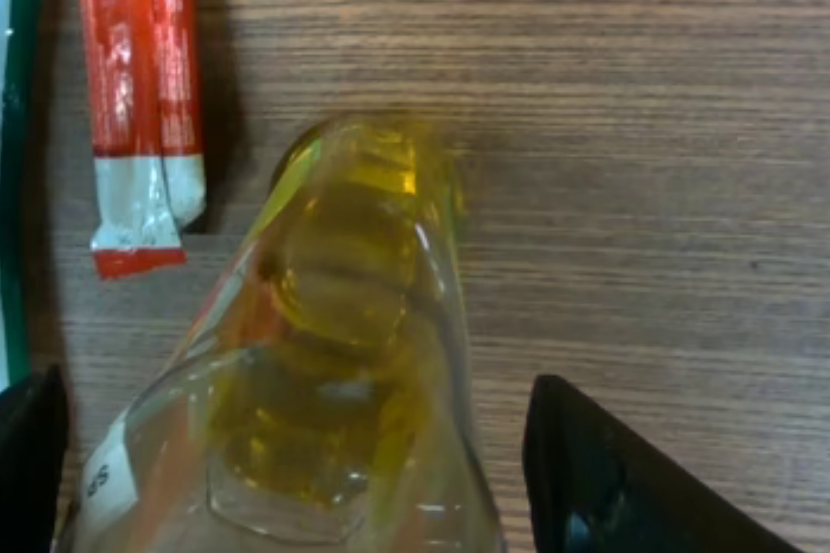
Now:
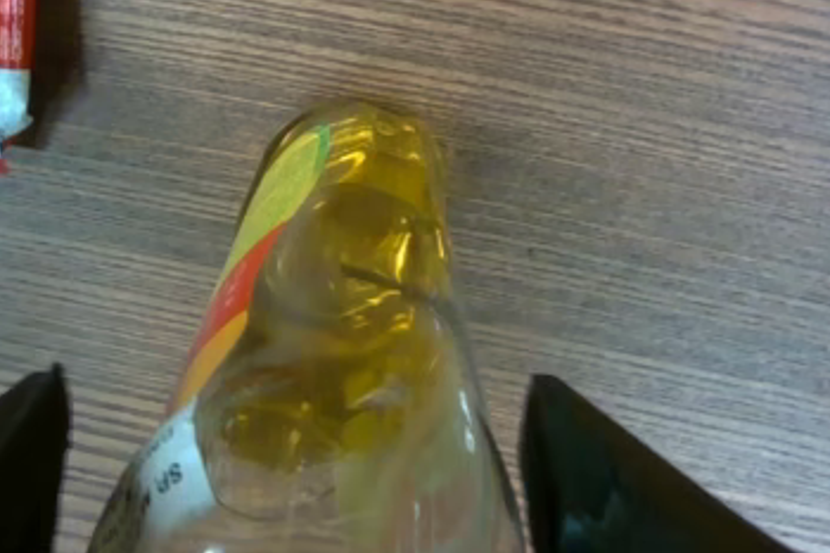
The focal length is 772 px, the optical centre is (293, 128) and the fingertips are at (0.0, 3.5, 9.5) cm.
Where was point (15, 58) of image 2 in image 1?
[187, 143]
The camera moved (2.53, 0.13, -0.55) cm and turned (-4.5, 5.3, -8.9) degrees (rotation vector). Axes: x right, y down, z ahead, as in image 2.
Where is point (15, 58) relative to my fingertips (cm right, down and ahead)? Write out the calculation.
Same point in image 1: (187, 143)
Lens distortion: small
Corrected for the turn = (187, 143) rotated by (4.5, -5.3, 8.9) degrees = (117, 60)
Shift in x = 117 - 15 = 102 px
Pixels from centre = 117 - 293 = -176 px
Depth = (focal length · move right - pixels from centre · move ahead) / shift = (772 · 2.53 - (-176) · (-0.55)) / 102 = (1953.16 - 96.8) / 102 = 1856.36 / 102 = 18.2 cm
Right of the camera = (x - centre x) · depth / focal length = (15 - 293) · 18.2 / 772 = -6.6 cm
Down from the camera = (y - centre y) · depth / focal length = (58 - 128) · 18.2 / 772 = -1.7 cm
From the fingertips = (right, down, depth) - fingertips = (-6.6, -1.7, 18.2) - (0.0, 3.5, 9.5) = (-6.6, -5.2, 8.7) cm
Between the fingers? no
